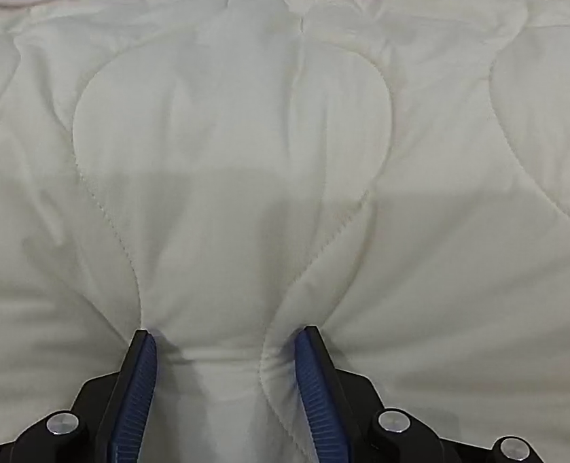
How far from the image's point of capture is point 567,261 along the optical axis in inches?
4.37

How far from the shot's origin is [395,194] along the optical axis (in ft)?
0.406

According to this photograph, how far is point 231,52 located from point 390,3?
8.3cm

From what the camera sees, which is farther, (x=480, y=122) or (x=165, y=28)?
(x=165, y=28)

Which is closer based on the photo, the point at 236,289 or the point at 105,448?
the point at 105,448

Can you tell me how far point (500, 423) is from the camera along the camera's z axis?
10.0cm

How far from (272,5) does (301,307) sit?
132 mm

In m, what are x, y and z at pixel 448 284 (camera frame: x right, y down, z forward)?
(0.047, 0.015, 0.114)

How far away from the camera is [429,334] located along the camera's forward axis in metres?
0.111

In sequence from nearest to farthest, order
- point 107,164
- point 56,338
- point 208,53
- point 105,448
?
point 105,448, point 56,338, point 107,164, point 208,53

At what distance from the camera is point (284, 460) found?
99 millimetres

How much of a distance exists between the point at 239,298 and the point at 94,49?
0.388 ft

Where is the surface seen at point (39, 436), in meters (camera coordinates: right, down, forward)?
(-0.042, 0.037, 0.059)

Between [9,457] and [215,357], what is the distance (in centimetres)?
6.2

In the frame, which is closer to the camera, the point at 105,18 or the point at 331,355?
the point at 331,355

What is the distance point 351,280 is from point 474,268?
0.037 m

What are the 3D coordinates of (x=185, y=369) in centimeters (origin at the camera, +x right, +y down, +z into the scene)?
(-2.7, 3.8, 10.9)

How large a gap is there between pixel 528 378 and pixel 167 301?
0.108 m

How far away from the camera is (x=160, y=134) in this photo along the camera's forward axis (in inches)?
5.10

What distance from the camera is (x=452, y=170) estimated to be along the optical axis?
125 mm

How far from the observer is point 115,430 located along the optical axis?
0.067m

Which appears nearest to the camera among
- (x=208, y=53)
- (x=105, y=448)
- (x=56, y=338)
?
(x=105, y=448)

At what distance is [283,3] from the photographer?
0.172 meters
